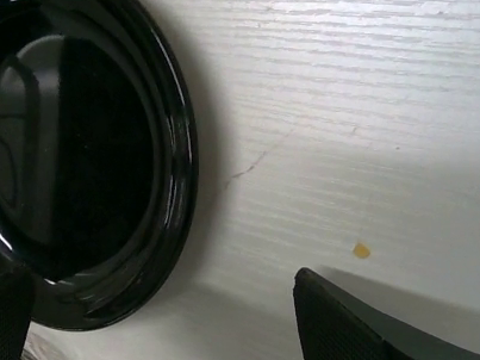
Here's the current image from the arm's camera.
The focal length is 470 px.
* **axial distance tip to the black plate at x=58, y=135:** 72mm.
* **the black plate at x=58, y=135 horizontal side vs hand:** Left.
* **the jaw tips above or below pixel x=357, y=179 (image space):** Below.
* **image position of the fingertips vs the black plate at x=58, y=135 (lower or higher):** Lower.
